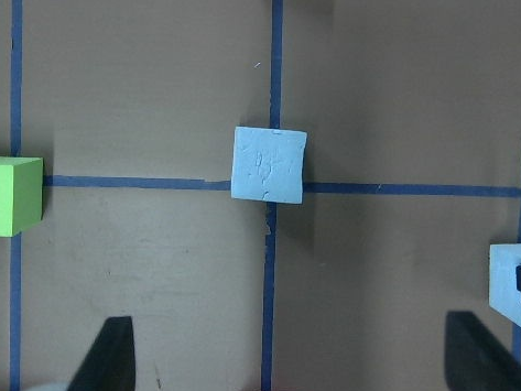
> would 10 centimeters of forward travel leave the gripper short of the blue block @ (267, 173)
yes
